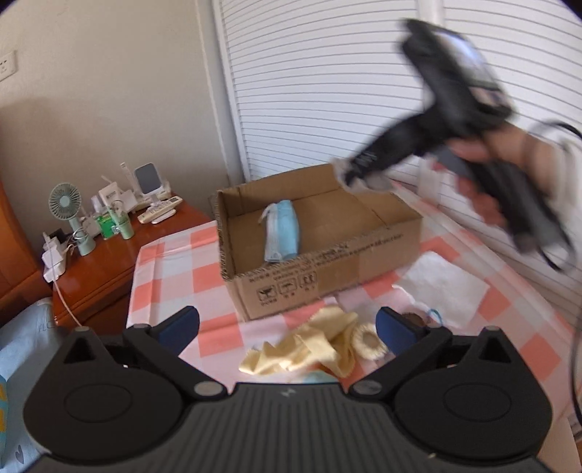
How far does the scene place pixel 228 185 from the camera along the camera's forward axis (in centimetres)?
113.6

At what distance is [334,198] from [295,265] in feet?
0.87

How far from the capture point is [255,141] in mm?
954

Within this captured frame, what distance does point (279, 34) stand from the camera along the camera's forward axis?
1.955 feet

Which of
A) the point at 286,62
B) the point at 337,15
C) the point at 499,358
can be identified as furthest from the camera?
the point at 286,62

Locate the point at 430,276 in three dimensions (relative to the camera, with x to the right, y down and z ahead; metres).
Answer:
(0.193, 0.043, 0.331)

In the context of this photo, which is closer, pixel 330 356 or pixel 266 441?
pixel 266 441

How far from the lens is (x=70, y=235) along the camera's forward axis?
647mm

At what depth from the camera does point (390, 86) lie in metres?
0.48

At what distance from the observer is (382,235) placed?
306mm

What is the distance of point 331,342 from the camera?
280mm

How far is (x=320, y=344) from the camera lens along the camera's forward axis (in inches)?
9.82

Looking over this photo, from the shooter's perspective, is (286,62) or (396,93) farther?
(286,62)

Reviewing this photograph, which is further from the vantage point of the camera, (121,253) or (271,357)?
(121,253)

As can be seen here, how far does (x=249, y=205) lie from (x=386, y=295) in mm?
301

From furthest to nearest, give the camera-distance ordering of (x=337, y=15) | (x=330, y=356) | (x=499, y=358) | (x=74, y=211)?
1. (x=74, y=211)
2. (x=337, y=15)
3. (x=330, y=356)
4. (x=499, y=358)

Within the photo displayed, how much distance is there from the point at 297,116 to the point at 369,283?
580 millimetres

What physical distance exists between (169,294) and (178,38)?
908mm

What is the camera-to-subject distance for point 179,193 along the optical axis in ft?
3.26

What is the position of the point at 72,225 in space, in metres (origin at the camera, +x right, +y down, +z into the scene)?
(-0.601, -0.054, 0.582)

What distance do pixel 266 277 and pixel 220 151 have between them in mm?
893

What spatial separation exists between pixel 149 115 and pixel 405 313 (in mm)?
956

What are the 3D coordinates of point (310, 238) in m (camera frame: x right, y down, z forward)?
(0.035, -0.010, 0.418)
